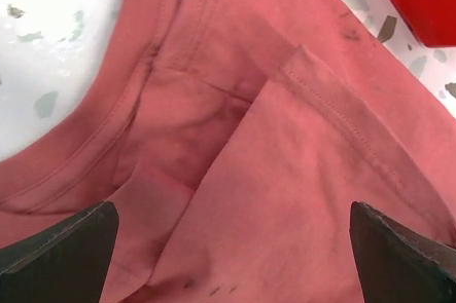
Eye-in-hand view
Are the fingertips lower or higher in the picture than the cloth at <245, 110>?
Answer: lower
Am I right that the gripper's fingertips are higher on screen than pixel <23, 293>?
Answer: yes
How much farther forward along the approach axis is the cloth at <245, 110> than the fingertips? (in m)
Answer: 0.080 meters
